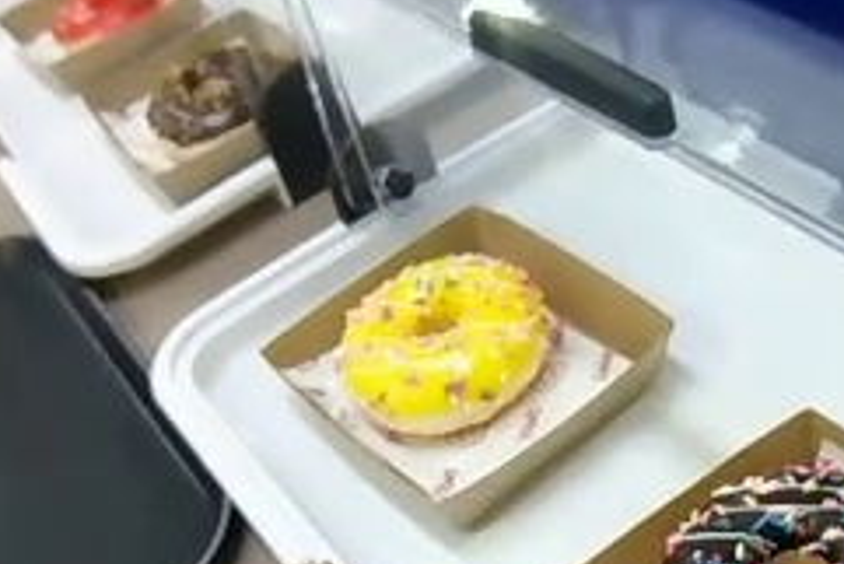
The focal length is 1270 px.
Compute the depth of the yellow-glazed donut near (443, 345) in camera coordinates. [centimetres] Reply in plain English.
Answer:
The estimated depth of the yellow-glazed donut near (443, 345) from the camera is 53.5 centimetres.
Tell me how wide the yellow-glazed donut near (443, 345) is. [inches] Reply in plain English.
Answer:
To grasp the yellow-glazed donut near (443, 345), the gripper must open about 3.6 inches.
